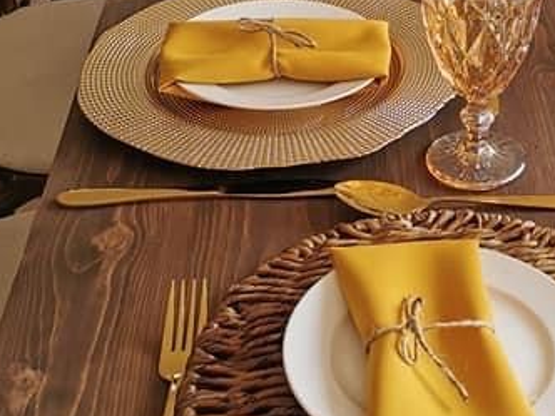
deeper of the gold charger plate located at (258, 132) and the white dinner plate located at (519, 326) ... gold charger plate
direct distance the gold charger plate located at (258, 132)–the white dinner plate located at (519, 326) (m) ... 0.34
